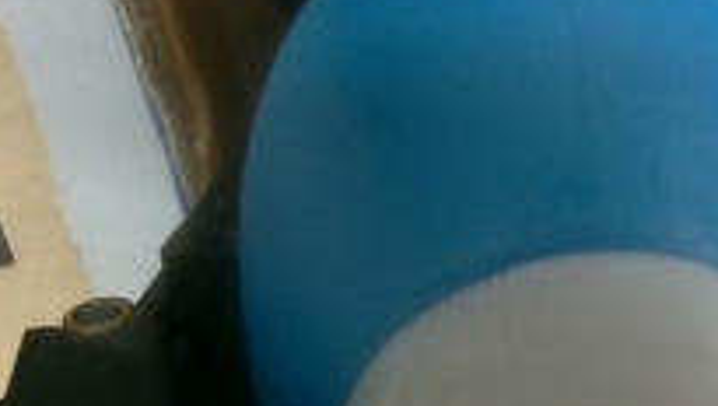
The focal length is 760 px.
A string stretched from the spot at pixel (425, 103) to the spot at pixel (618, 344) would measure 3 cm.
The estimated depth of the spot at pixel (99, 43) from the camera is 28 cm.
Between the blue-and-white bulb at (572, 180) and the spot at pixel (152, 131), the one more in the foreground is the blue-and-white bulb at (572, 180).
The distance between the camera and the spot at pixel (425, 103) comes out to 8 cm.
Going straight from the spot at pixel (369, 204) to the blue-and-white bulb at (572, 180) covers 2 cm.
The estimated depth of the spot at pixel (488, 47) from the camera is 7 cm.
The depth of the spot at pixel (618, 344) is 6 cm.
